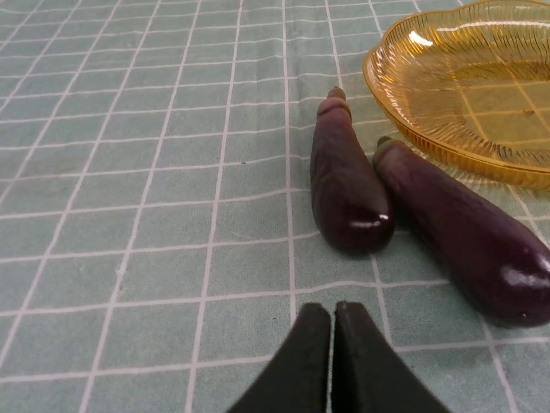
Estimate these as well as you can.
(1) The eggplants less wide than 0.052 meters?
Solution: yes
(2) the depth at the eggplants?
Solution: 0.270 meters
